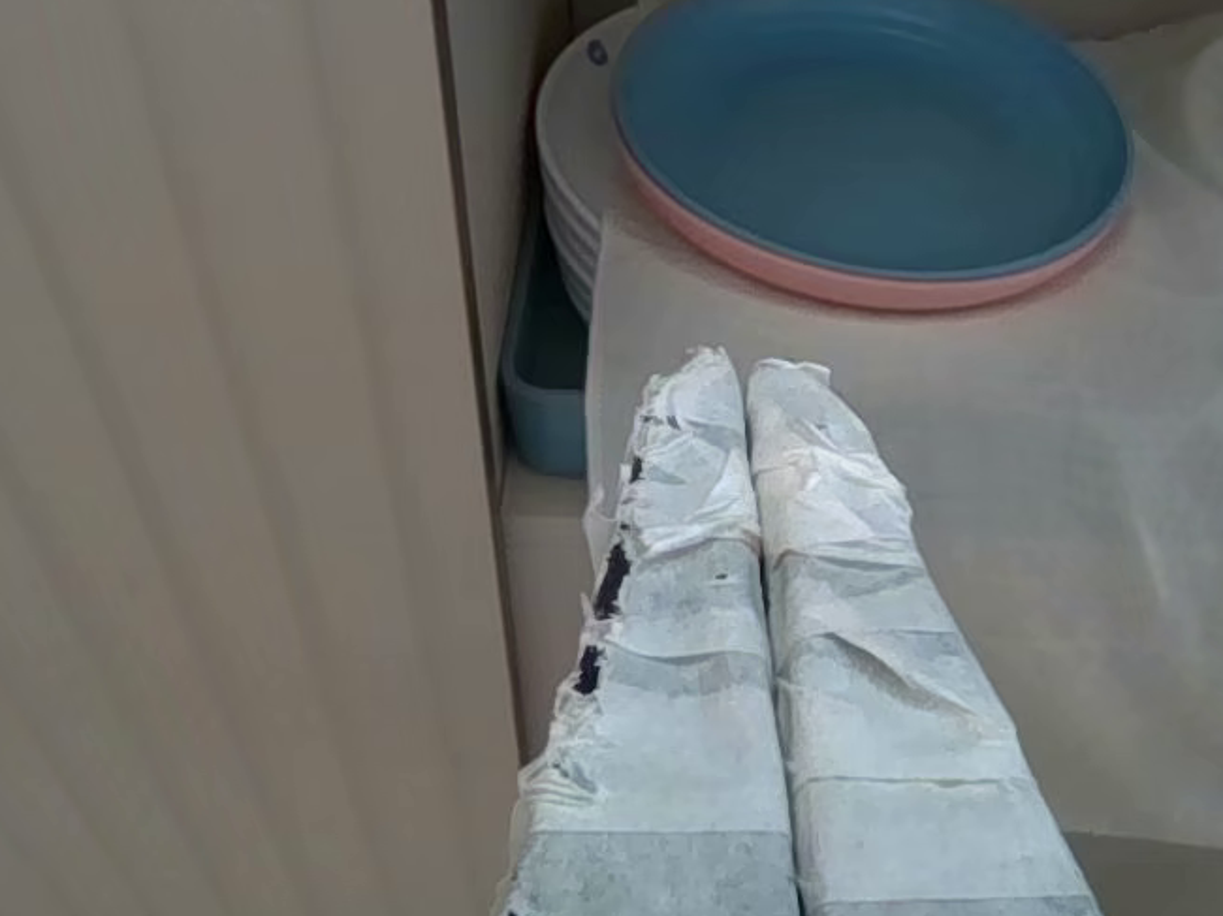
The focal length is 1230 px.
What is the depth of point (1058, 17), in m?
0.639
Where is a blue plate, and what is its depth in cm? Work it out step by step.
Location: (858, 115)
Opposite edges: (615, 76), (1129, 170)
Span in the image = √((1129 − 615)² + (170 − 76)²) = 523 px
Physical span ≈ 18.8 cm
Depth = focal length × physical span ÷ span in the image = 1230 × 18.8 ÷ 523 = 44.2 cm
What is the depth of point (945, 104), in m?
0.491
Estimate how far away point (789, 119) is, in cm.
47.5
